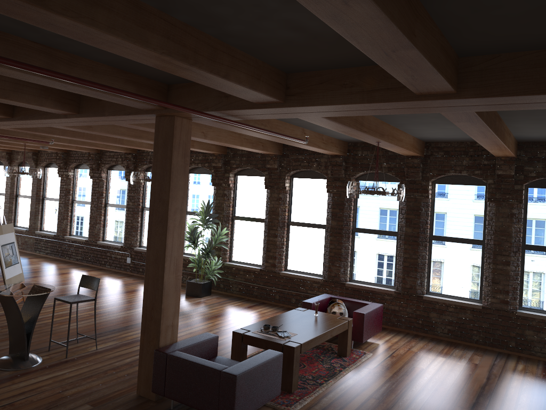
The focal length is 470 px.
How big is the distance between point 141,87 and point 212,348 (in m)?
3.04

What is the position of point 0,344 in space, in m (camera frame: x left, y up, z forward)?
(3.75, -2.21, 6.49)

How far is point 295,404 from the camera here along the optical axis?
5162 millimetres

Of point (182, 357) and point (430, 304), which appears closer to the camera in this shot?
point (182, 357)

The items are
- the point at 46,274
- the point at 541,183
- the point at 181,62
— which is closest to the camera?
the point at 181,62

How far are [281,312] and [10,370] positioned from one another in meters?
4.89

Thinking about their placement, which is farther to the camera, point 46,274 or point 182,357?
point 46,274

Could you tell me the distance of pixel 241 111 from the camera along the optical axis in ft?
15.1

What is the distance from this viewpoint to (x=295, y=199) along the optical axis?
32.8 feet

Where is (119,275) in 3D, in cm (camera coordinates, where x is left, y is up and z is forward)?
(390, -233, 1196)

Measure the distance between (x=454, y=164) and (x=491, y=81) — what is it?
16.4 ft

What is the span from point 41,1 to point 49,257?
13.3 meters

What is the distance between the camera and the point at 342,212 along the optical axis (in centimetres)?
919

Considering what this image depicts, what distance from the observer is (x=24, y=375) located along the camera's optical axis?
5536 mm

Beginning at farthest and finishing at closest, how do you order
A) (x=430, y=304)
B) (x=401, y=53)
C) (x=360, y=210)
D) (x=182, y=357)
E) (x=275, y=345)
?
(x=360, y=210) → (x=430, y=304) → (x=275, y=345) → (x=182, y=357) → (x=401, y=53)

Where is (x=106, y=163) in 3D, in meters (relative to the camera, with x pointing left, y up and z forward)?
(4.54, 0.53, 12.88)

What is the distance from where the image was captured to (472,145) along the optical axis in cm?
797

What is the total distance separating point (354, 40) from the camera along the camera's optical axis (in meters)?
2.46

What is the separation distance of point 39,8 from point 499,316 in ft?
25.6

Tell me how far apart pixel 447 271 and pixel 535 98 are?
5553 millimetres

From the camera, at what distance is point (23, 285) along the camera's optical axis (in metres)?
6.11

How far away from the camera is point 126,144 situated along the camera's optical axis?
1011cm

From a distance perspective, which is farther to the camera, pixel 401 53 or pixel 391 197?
pixel 391 197
